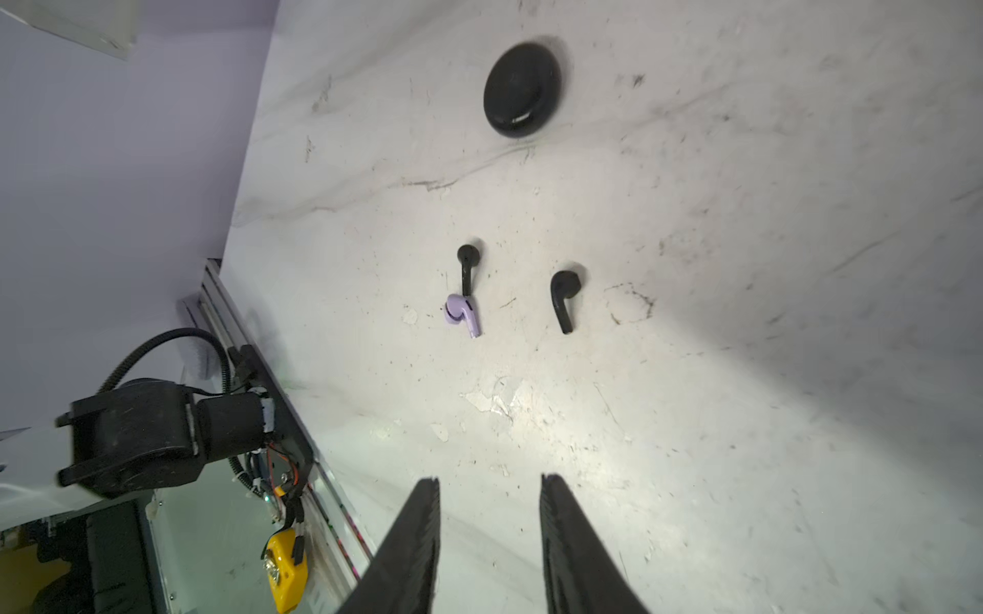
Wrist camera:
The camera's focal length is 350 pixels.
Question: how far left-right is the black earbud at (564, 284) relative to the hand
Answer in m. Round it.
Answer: 0.05m right

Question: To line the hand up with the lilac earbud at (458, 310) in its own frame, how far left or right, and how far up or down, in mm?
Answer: 16mm left, 28mm down

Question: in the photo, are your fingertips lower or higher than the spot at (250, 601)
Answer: higher

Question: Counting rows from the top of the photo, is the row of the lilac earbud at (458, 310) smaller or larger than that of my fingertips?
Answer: smaller

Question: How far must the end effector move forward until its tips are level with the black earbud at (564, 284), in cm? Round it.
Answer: 11cm

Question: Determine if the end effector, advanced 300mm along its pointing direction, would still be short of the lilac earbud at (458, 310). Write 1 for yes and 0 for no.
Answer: 0

